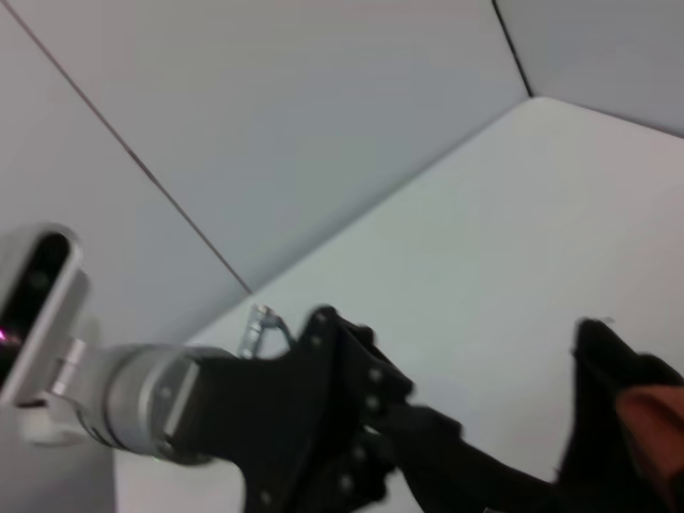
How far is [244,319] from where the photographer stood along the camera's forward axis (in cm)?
70.5

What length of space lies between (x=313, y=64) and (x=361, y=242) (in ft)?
0.64

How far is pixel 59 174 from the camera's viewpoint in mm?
635

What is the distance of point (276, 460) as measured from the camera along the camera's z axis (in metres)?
0.22

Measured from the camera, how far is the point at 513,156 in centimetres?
68.9

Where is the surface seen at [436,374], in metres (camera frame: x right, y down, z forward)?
(0.068, 0.091, 0.506)

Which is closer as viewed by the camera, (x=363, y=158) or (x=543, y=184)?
(x=543, y=184)

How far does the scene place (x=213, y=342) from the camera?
69.7 cm

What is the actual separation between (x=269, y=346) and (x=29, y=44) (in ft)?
1.16

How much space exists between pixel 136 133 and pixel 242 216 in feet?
0.46

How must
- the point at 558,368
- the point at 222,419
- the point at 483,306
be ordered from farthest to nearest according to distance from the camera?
the point at 483,306
the point at 558,368
the point at 222,419

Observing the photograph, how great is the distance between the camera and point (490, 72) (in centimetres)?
76.6

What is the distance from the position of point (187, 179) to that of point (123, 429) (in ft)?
1.37

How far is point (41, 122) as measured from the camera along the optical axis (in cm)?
61.2

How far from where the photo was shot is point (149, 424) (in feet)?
0.94

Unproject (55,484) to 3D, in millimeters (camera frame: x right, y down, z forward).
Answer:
(-342, 264, 761)

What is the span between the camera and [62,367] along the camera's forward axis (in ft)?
1.04

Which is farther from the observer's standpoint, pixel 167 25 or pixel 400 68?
pixel 400 68

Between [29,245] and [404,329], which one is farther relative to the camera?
[404,329]

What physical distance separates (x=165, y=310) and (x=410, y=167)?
1.083ft

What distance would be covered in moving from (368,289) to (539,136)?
0.25 metres

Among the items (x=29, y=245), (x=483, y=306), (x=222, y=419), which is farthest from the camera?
(x=483, y=306)

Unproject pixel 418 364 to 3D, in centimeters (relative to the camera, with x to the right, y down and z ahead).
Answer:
(5.6, 8.6, 52.3)
